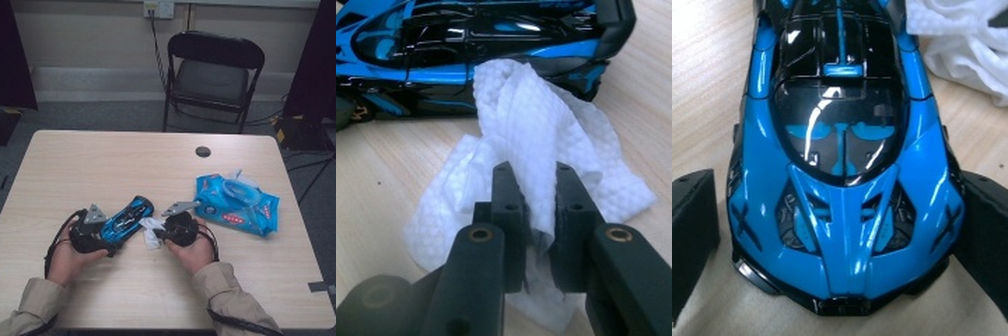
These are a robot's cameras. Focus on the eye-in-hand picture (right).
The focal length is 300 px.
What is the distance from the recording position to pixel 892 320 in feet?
0.314

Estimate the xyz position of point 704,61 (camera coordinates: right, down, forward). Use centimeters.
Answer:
(-6.3, -5.0, 13.5)

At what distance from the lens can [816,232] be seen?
0.246 ft

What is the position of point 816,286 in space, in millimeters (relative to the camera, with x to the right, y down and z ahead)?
(-6, 28, 72)

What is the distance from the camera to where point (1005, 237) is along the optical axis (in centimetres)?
7.1

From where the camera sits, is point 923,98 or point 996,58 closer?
point 923,98

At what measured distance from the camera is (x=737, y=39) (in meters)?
0.143

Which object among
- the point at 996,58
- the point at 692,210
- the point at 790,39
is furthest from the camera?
the point at 996,58

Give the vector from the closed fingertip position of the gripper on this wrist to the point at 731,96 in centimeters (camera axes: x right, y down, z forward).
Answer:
(-4.1, -3.9, 1.3)

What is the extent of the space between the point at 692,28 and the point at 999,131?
0.492 feet

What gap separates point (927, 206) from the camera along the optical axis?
8.0cm

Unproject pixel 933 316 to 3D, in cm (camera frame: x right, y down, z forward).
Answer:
(2.8, 4.6, 9.8)

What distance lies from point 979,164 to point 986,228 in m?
0.055

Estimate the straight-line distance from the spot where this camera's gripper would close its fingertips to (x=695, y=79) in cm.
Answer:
7.8

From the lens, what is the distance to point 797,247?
7.5 centimetres

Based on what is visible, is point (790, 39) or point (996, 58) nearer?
point (790, 39)

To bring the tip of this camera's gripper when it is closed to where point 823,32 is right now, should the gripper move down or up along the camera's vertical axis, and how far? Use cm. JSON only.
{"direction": "up", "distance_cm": 4.8}

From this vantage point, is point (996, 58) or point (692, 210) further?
point (996, 58)

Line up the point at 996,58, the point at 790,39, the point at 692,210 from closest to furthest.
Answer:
the point at 692,210
the point at 790,39
the point at 996,58

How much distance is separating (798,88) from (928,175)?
0.043 m

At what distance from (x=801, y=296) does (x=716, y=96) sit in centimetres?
9.4

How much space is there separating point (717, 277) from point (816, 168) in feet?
0.163

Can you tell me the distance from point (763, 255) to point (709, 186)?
0.025m

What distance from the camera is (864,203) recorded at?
0.259 feet

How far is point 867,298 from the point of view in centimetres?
7.4

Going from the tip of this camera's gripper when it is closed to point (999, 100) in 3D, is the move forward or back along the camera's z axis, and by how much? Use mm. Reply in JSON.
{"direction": "forward", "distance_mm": 25}

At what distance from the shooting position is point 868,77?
0.289 feet
